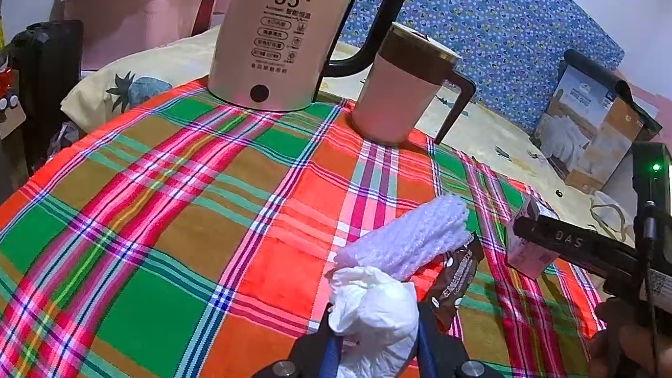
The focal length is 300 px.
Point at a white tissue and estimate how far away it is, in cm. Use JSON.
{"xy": [374, 308], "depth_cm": 9.4}
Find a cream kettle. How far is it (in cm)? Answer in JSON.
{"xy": [289, 5], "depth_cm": 22.0}
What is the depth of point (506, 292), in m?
0.23
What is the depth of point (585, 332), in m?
0.24
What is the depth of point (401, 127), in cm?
33.5
